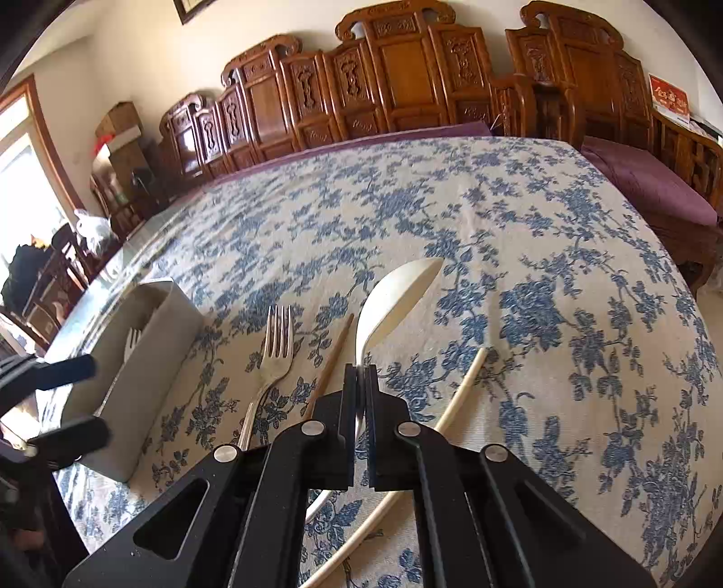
<question>Quick one: depth of pixel (513, 184)? Reply in plain English.</question>
<answer>From where the picture was taken, pixel (513, 184) is about 28.9cm away.</answer>
<question>Quick one: depth of pixel (298, 190)? Reply in plain English.</question>
<answer>From where the picture was taken, pixel (298, 190) is about 44.0cm away.</answer>
<question>Quick one: depth of pixel (269, 414)? Reply in plain English.</question>
<answer>From where the picture was taken, pixel (269, 414) is about 17.0cm away.</answer>
